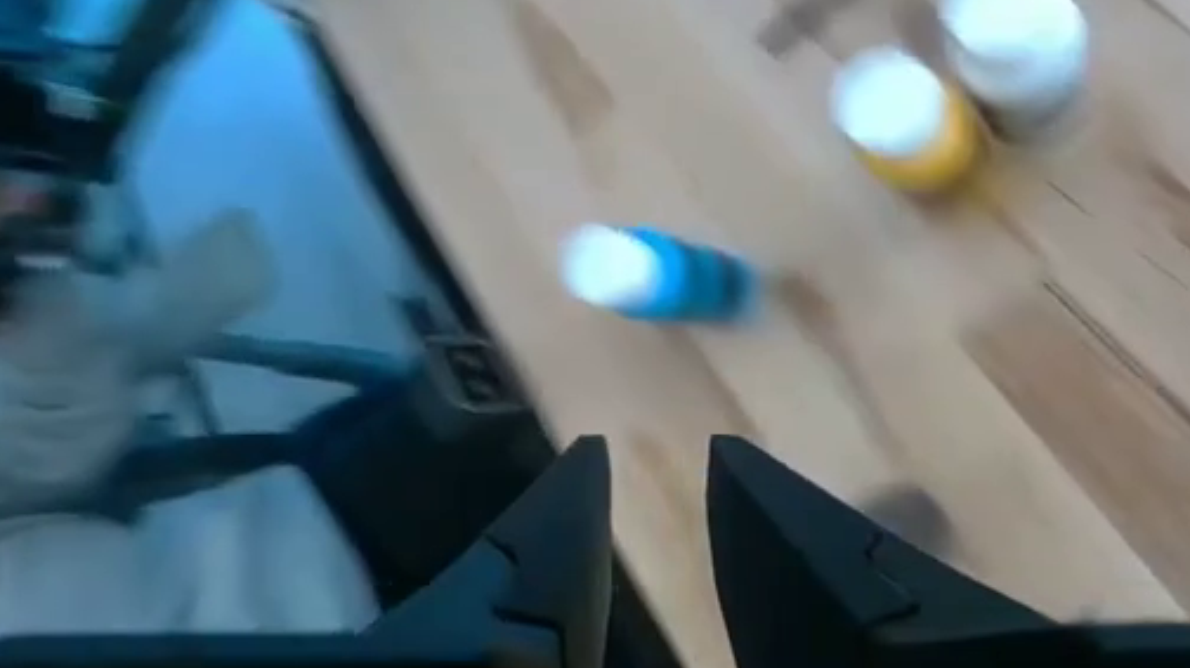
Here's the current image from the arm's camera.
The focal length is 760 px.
(1) For someone behind the camera facing the same way, is the yellow bottle at [907, 121] on their left-hand side?
Solution: no
(2) If a spotlight sweeping sideways lit the tiny blue white-capped bottle at [645, 274] first and then the yellow bottle at [907, 121], which way was it moving, left or right?
Solution: right
